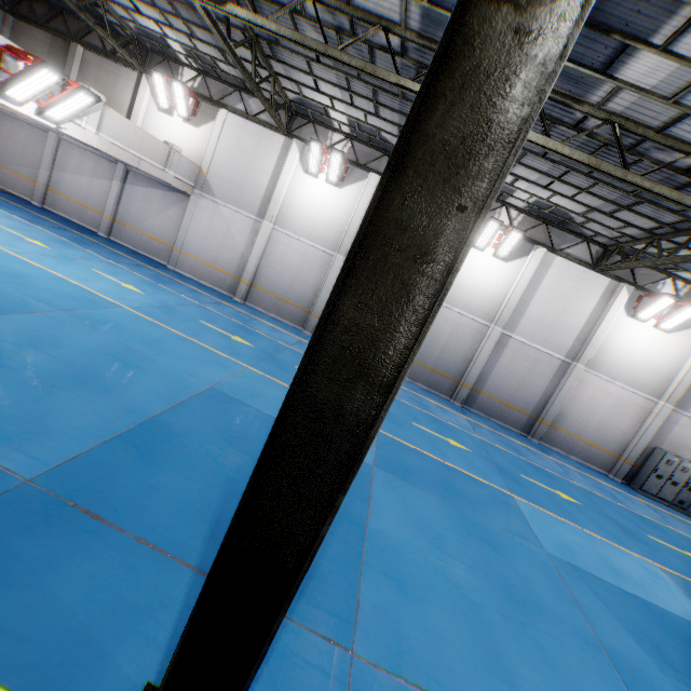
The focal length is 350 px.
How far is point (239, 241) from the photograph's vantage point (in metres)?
17.1

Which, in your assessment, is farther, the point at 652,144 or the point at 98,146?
the point at 98,146

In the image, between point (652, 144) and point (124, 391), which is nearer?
point (124, 391)

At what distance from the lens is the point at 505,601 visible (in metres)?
5.32

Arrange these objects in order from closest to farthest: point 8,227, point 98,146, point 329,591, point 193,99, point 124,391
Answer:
point 329,591 → point 124,391 → point 98,146 → point 8,227 → point 193,99

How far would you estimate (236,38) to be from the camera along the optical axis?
11.9m

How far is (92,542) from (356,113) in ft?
49.6

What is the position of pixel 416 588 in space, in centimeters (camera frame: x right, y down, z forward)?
(98, 338, 480)

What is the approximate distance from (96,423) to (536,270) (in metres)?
16.5

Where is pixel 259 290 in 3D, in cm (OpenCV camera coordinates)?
(-430, -273, 1730)

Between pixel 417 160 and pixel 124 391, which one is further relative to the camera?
pixel 124 391

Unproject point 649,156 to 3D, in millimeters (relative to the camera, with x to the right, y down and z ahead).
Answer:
(7553, -4709, 8586)

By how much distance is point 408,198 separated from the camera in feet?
4.38

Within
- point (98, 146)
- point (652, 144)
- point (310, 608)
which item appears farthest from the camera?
point (98, 146)

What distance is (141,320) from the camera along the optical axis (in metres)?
9.64

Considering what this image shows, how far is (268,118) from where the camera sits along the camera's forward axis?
52.7 feet

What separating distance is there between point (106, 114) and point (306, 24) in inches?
286

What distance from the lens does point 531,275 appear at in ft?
50.2

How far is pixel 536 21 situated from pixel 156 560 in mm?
4944

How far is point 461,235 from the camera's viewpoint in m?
1.33

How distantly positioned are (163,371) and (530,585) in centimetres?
810

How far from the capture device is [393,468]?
7.84 m

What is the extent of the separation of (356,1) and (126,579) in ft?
37.5
